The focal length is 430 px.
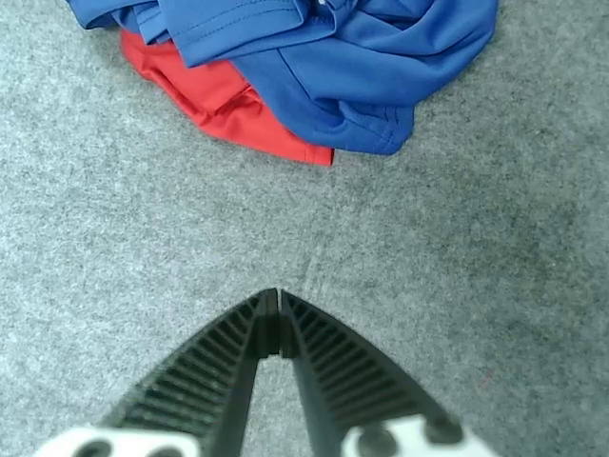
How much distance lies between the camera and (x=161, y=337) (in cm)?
27.7

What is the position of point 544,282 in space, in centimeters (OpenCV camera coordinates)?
(14.8, 3.2, 26.3)

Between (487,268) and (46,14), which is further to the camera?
(46,14)

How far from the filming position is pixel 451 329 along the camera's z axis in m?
0.265

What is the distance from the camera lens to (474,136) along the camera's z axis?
0.891ft

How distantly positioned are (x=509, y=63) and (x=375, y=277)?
0.525ft

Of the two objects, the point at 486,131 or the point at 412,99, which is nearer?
the point at 412,99

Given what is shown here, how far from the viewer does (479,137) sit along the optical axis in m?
0.271

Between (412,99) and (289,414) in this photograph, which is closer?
(412,99)

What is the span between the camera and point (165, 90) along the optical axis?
0.278 m

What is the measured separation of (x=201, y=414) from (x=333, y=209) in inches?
7.94

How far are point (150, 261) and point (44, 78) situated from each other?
0.145 m

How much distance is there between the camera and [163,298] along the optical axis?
0.278m

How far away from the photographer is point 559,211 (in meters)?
0.265

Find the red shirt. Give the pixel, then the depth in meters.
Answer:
(224, 99), 0.260 meters

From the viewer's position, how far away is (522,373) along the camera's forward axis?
0.856ft

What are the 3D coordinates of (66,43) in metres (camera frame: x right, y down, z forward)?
(-0.160, -0.126, 0.292)

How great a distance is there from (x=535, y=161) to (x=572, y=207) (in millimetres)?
36
